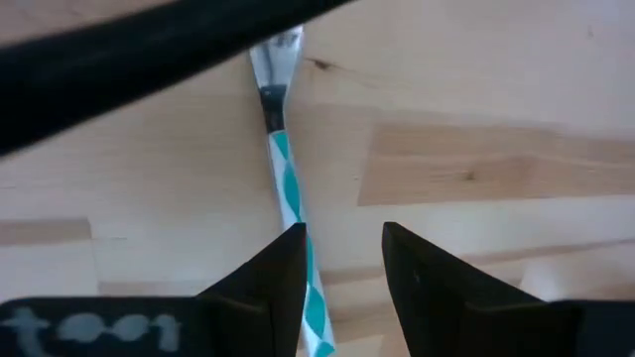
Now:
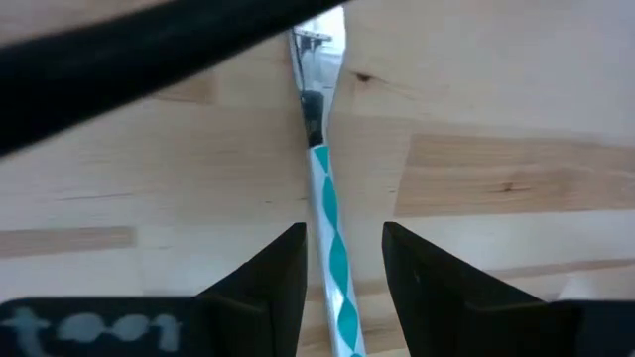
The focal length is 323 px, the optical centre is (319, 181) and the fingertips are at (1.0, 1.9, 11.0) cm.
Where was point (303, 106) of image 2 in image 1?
[259, 92]
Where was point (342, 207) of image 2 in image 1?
[304, 195]
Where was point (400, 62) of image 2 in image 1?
[359, 51]
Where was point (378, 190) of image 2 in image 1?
[342, 178]
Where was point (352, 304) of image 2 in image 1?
[319, 294]
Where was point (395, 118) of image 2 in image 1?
[356, 106]
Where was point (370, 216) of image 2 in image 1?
[335, 205]
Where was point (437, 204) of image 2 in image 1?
[402, 192]
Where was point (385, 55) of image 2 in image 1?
[344, 43]
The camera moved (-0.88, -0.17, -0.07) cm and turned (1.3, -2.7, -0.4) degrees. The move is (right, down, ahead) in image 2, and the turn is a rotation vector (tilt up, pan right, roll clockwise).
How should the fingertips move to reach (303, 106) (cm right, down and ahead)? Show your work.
Same point in image 1: (259, 92)
Lens distortion: small
Without the rotation = (259, 92) rotated by (-1.3, 2.7, 0.4) degrees = (276, 100)
Disparity in x = 276 - 303 = -27 px
Pixels from centre = 276 - 319 = -43 px
Depth = (focal length · move right - pixels from centre · move ahead) / disparity = (323 · (-0.88) - (-43) · (-0.07)) / (-27) = (-284.24 - 3.01) / (-27) = -287.25 / (-27) = 10.6 cm
Right of the camera = (x - centre x) · depth / focal length = (303 - 319) · 10.6 / 323 = -0.5 cm
Down from the camera = (y - centre y) · depth / focal length = (106 - 181) · 10.6 / 323 = -2.5 cm
Offset = (right, down, depth) - fingertips = (-0.5, -2.5, 10.6) - (1.0, 1.9, 11.0) = (-1.5, -4.4, -0.4) cm
Between the fingers? no
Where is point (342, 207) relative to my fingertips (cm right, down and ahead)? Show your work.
Same point in image 1: (304, 195)
Lens distortion: small
Without the rotation = (304, 195) rotated by (-1.3, 2.7, 0.4) degrees = (319, 202)
Disparity in x = 319 - 342 = -23 px
Pixels from centre = 319 - 319 = 0 px
Depth = (focal length · move right - pixels from centre · move ahead) / disparity = (323 · (-0.88) - 0 · (-0.07)) / (-23) = (-284.24 - 0) / (-23) = -284.24 / (-23) = 12.4 cm
Right of the camera = (x - centre x) · depth / focal length = (342 - 319) · 12.4 / 323 = 0.9 cm
Down from the camera = (y - centre y) · depth / focal length = (207 - 181) · 12.4 / 323 = 1.0 cm
Offset = (right, down, depth) - fingertips = (0.9, 1.0, 12.4) - (1.0, 1.9, 11.0) = (-0.1, -0.9, 1.4) cm
Between the fingers? no
